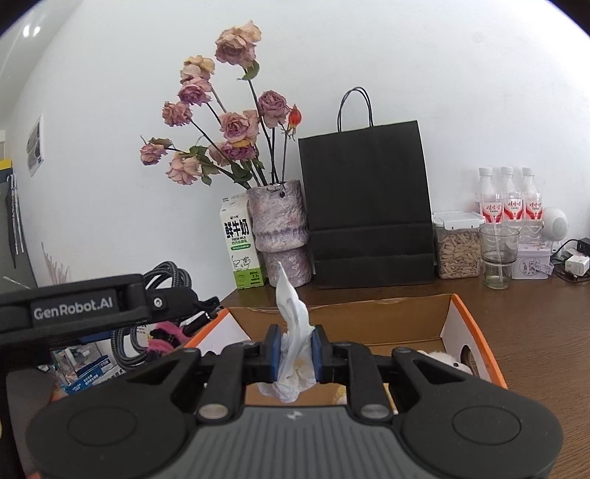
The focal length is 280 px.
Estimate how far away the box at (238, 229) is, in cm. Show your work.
Physical size ≈ 23.2 cm
Edges: (230, 196), (253, 286)
Apparent size = sqrt((253 - 230)^2 + (286 - 196)^2) = 93 px
Distance from the camera = focal length * physical size / apparent size = 280 * 23.2 / 93 = 69.8 cm
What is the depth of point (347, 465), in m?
0.039
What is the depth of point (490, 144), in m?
0.470
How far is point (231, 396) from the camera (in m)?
0.062
